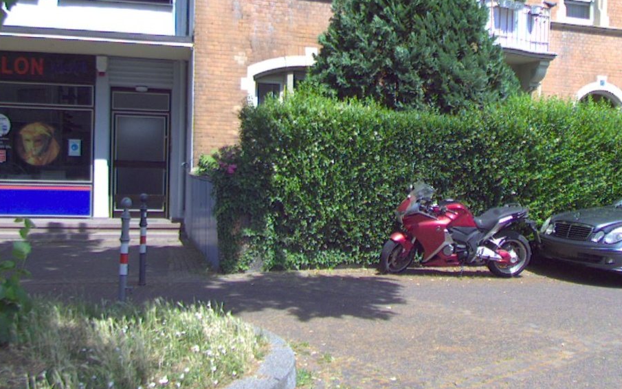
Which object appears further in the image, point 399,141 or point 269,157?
point 399,141

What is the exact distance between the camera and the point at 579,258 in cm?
921

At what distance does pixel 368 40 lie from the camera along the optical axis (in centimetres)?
1045

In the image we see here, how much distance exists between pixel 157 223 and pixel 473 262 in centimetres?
640

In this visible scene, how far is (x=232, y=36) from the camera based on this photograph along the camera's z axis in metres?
12.7

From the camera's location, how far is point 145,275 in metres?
8.46

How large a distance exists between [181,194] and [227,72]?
8.40 feet

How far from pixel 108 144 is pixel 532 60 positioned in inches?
353

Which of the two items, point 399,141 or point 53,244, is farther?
point 53,244

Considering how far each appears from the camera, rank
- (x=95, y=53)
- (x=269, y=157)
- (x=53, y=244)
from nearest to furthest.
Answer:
(x=269, y=157)
(x=53, y=244)
(x=95, y=53)

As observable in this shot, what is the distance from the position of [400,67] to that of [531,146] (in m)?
2.26

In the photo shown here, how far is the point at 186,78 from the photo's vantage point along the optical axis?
13.6 m

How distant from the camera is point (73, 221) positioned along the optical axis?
12658mm

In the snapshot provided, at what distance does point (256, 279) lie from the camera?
8221 mm

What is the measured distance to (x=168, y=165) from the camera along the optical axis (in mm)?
13948

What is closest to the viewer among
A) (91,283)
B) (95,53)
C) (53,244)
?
(91,283)

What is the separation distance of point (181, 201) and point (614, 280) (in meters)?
8.03

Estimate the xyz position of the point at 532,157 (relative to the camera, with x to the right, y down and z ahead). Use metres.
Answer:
(3.28, -0.54, 10.17)

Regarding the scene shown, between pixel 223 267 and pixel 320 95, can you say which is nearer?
pixel 223 267

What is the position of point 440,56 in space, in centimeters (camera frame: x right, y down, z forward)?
(196, -201, 1030)

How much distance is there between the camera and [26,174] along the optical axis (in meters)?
15.2

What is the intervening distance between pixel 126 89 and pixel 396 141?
21.9 feet

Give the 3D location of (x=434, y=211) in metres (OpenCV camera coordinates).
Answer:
(1.61, 0.21, 8.90)
